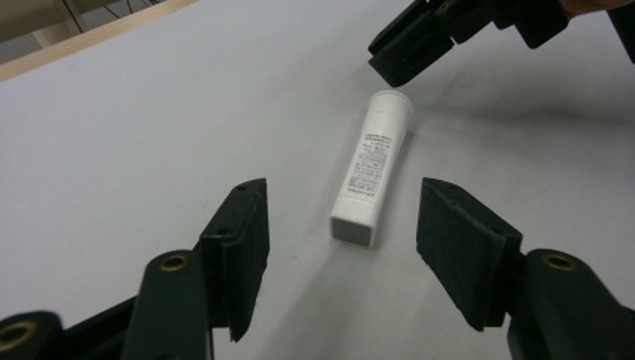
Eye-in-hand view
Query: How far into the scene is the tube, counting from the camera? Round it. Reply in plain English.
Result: The range from the camera to the tube is 0.16 metres.
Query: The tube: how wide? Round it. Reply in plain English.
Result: Side to side, the width of the tube is about 0.02 metres.
